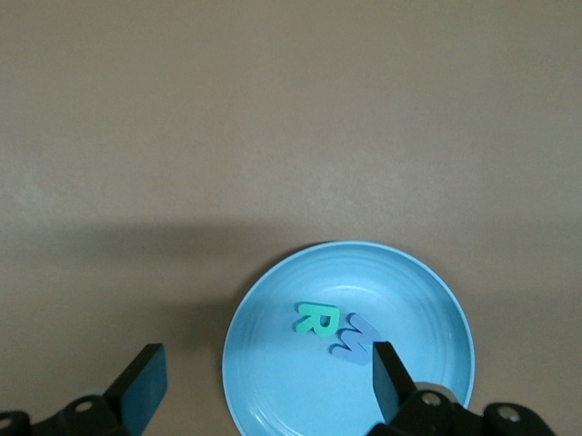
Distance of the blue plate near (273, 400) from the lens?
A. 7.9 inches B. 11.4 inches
B. 11.4 inches
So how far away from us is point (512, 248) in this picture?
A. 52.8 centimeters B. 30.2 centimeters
B. 30.2 centimeters
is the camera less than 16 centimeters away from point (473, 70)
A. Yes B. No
B. No
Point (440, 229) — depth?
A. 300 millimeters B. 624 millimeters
A. 300 millimeters
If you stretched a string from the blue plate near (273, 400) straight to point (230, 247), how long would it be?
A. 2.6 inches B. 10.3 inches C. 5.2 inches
C. 5.2 inches
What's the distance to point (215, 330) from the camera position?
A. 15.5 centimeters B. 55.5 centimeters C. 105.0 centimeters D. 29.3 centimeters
D. 29.3 centimeters
